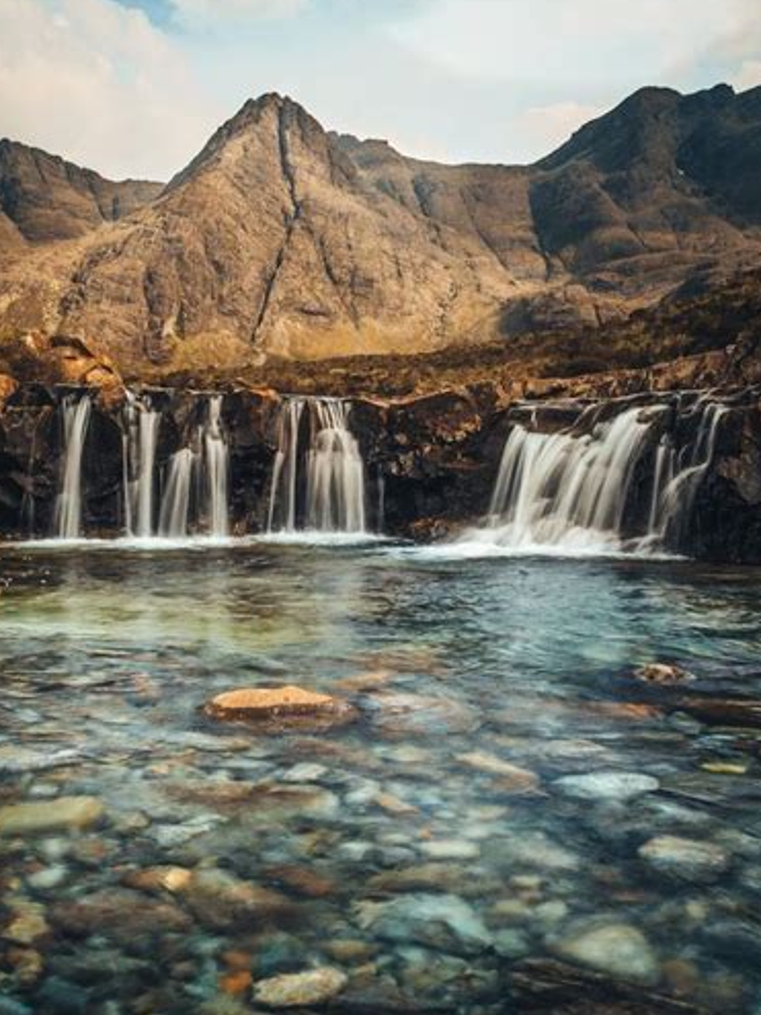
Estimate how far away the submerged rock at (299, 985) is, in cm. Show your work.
Endpoints: (251, 997), (347, 979)
Physical size ~ 33.8 cm
Apparent size = sqrt((347 - 251)**2 + (997 - 979)**2) = 98 px
Focal length ~ 840 px
Depth = focal length * physical size / apparent size = 840 * 33.8 / 98 = 289.7 cm
